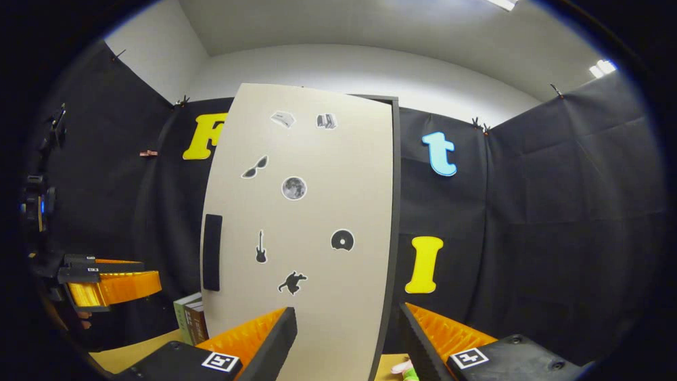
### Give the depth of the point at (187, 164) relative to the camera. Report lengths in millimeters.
~814 millimeters

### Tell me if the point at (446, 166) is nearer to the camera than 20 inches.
no

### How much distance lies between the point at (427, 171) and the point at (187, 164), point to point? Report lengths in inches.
~43.5 inches

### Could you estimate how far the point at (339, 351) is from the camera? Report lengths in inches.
~12.2 inches

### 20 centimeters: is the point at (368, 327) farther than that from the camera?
yes

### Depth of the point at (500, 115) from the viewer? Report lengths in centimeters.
~112.5 centimeters

